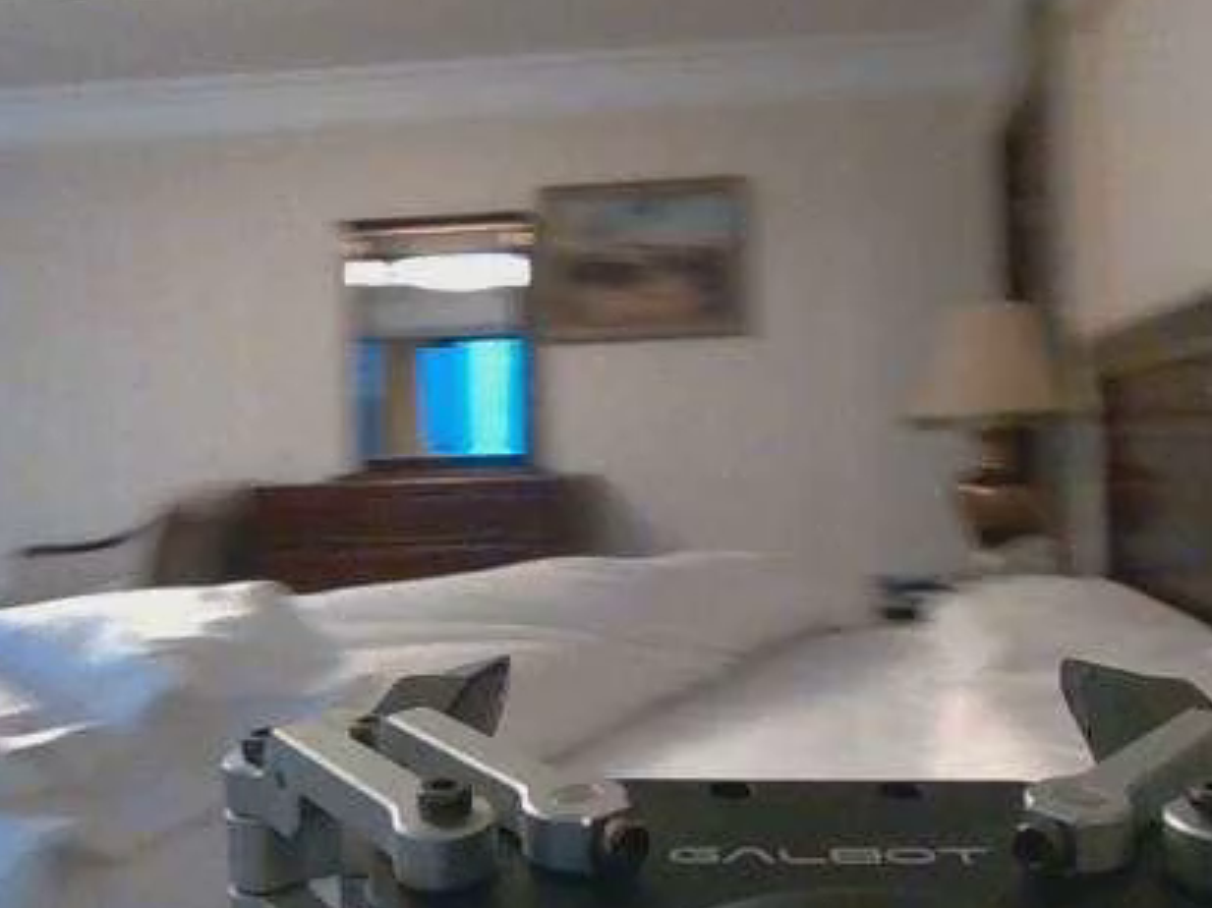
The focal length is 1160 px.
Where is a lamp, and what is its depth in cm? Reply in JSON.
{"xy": [992, 378], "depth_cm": 289.4}
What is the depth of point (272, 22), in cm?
397.1
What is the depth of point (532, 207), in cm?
441.6
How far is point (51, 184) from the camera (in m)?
4.589
